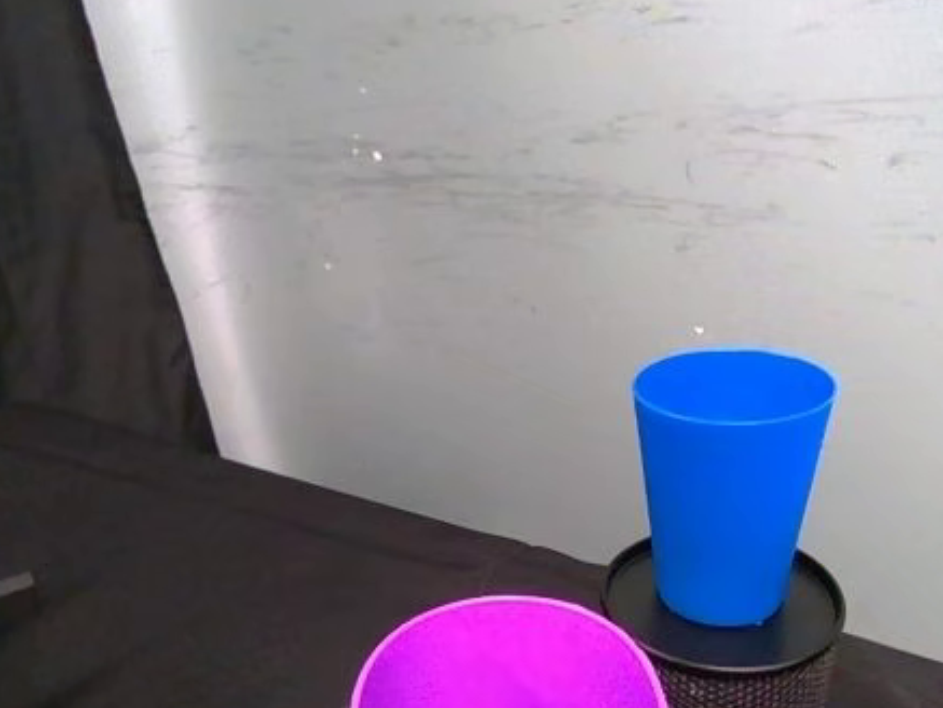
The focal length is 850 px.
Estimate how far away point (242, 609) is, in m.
0.488
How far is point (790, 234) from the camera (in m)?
0.639
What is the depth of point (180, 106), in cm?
93.1
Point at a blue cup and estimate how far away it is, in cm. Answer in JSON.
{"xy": [734, 447], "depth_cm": 25.2}
